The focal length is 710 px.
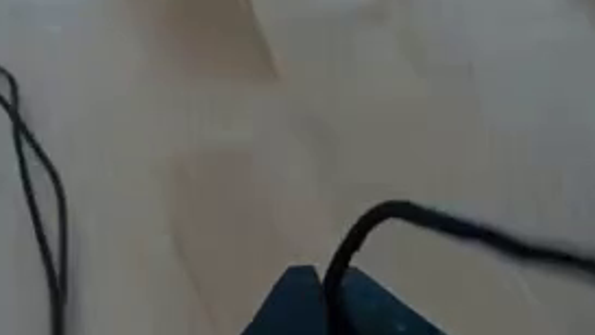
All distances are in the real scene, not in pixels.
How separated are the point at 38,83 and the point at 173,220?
0.247 feet

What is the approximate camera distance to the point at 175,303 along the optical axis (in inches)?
7.09

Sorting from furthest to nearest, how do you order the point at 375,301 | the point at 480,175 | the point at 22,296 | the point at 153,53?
the point at 153,53 > the point at 480,175 > the point at 22,296 > the point at 375,301

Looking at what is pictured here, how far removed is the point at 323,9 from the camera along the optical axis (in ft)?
0.837

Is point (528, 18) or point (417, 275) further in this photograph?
point (528, 18)

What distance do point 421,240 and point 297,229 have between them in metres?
0.033

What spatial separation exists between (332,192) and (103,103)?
8.1 cm

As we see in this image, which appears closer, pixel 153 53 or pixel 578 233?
pixel 578 233

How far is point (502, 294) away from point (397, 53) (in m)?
0.092

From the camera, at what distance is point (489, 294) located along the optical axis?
0.597 feet

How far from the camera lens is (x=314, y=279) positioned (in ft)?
0.333

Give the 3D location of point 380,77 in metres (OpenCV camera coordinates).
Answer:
(0.026, -0.029, 0.233)

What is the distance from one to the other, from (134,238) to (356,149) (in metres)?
0.070

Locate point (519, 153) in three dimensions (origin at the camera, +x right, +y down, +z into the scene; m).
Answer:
(0.065, -0.004, 0.212)

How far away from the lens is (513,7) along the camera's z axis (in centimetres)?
25.5

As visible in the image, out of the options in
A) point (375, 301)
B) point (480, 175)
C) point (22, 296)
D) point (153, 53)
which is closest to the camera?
point (375, 301)

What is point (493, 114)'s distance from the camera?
22.2 cm

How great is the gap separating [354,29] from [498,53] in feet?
0.159

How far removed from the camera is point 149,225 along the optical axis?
0.196 metres

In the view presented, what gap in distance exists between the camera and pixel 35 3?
0.847ft

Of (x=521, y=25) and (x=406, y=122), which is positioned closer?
(x=406, y=122)

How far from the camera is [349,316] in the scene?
0.284ft

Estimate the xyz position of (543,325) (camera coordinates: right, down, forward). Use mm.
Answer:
(60, 39, 177)
